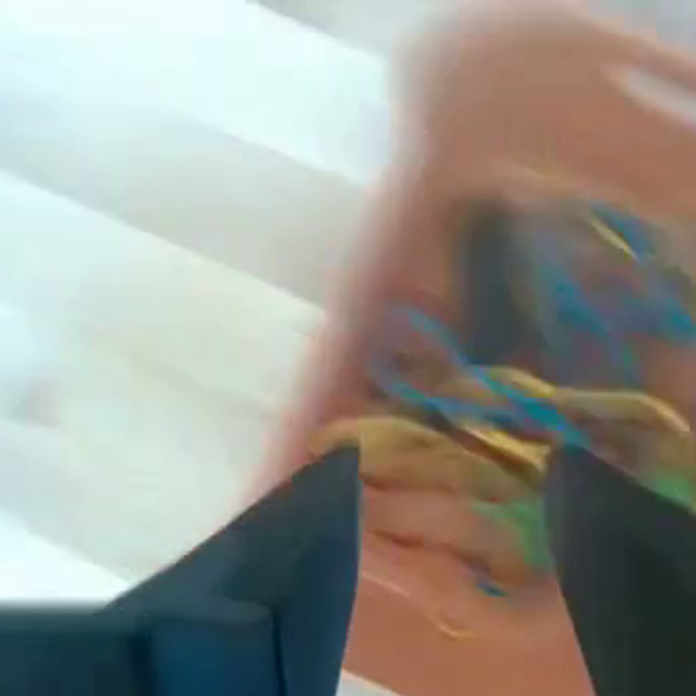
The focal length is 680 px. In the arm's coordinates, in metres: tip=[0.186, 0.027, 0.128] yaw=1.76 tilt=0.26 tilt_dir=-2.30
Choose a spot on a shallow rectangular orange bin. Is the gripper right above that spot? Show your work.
Shallow rectangular orange bin: at (549, 96)
Going straight down, the gripper lands at: (481, 374)
Gap right in the picture ~ 0.019 m
Gap up in the picture ~ 0.086 m
Picture right, in the arm's axes = (cos(yaw), sin(yaw)) = (cos(1.76), sin(1.76)) = (-0.188, 0.982)
Picture up, in the arm's axes = (-sin(yaw), cos(yaw)) = (-0.982, -0.188)
Move = gap right * picture right + gap up * picture up = 0.019 * (-0.188, 0.982) + 0.086 * (-0.982, -0.188) = (-0.088, 0.002) m
Target = tip + move = (0.186, 0.027) + (-0.088, 0.002) = (0.098, 0.029) m
Length of the move = sqrt((-0.088)**2 + 0.002**2) = 0.088 m
Lined up (within 0.02 m)? 0.088 >= 0.02, so no
